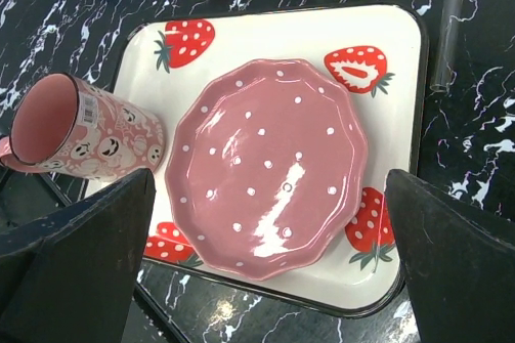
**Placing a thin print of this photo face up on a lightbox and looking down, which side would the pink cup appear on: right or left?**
Left

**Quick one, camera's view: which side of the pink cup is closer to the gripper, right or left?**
Right

